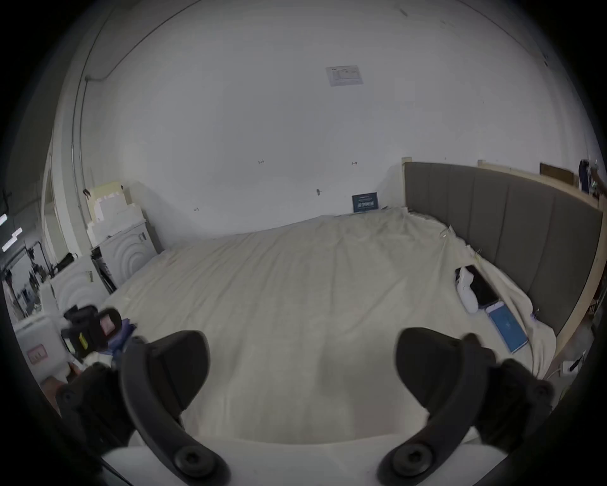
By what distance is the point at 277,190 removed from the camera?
1180mm

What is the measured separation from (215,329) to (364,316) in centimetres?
40.5

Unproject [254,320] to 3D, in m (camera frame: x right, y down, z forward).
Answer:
(-0.137, 0.212, 0.457)

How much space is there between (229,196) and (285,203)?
1.377ft

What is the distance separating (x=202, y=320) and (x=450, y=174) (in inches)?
40.36

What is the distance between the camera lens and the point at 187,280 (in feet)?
2.365

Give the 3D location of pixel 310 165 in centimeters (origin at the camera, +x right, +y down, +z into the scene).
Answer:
(4.6, -50.4, 110.1)

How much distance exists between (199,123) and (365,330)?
1.555m

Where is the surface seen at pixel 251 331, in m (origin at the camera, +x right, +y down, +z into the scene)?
(-0.136, 0.229, 0.421)

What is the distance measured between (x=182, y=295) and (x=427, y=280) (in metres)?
0.871

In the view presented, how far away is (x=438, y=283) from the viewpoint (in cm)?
39.8

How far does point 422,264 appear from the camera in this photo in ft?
1.600

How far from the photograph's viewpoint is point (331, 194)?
1168mm

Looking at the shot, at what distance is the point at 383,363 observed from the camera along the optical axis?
27.6cm

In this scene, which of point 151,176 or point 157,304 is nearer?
point 157,304

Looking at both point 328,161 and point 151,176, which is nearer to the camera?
point 328,161

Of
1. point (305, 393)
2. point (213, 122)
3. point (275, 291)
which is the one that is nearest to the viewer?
point (305, 393)

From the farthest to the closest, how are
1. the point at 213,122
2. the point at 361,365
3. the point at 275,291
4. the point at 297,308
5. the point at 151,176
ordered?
the point at 151,176 > the point at 213,122 > the point at 275,291 > the point at 297,308 > the point at 361,365

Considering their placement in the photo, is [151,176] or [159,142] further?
[151,176]

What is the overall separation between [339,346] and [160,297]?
30.38 inches

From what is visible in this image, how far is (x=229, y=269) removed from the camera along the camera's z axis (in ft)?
2.464

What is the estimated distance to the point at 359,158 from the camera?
105.4cm

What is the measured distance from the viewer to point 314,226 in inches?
40.89
